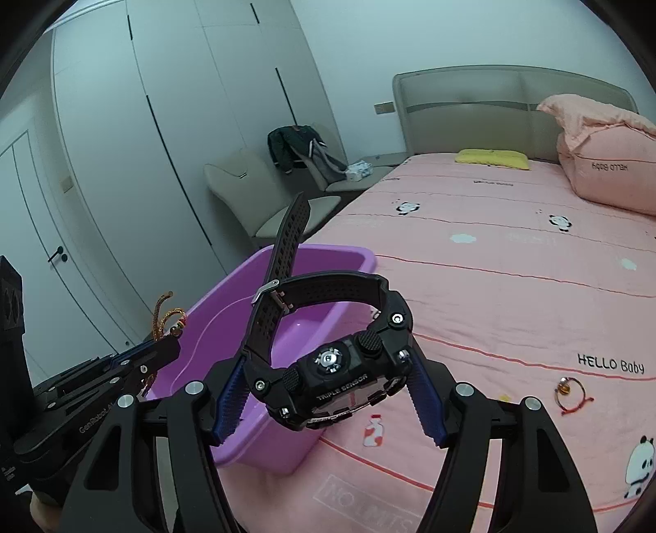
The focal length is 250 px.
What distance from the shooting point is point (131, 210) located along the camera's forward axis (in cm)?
93.0

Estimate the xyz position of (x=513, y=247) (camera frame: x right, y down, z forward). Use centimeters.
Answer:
(50.0, -8.9, 55.2)

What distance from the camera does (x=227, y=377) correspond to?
0.276ft

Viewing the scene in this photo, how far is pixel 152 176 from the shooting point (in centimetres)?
97.6

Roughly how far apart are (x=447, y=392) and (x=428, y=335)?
390 millimetres

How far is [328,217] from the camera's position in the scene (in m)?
1.22

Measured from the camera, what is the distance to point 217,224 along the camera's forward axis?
4.401ft

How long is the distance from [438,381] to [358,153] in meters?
2.33

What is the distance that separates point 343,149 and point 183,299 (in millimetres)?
1845

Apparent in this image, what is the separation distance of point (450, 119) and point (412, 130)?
304 millimetres

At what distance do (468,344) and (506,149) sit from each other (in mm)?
1499

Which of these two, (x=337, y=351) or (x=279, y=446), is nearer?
(x=337, y=351)

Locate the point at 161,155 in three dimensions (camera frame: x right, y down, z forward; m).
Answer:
(-0.874, -0.645, 0.977)

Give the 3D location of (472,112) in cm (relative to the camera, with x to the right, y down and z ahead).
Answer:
(90.3, -105.4, 113.7)

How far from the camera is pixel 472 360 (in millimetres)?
358

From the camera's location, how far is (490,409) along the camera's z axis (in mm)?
61

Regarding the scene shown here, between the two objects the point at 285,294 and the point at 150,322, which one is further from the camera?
the point at 150,322

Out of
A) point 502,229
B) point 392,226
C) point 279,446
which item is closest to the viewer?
point 279,446

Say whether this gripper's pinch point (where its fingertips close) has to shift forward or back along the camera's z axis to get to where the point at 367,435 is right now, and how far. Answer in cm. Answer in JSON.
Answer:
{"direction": "forward", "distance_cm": 18.5}

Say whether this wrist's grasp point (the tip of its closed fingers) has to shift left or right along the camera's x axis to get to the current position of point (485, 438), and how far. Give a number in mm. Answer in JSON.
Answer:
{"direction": "right", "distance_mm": 44}

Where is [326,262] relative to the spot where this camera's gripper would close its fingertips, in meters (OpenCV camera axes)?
(-0.006, -0.066, 0.302)

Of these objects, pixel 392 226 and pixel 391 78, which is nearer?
pixel 392 226

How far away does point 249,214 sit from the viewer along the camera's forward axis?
127.2 centimetres

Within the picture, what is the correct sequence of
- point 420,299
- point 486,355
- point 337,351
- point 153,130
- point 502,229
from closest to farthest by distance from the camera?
point 337,351 → point 486,355 → point 420,299 → point 502,229 → point 153,130

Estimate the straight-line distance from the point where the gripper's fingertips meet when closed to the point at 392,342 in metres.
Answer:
0.05

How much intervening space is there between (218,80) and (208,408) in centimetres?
174.7

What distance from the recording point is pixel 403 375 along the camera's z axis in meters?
0.09
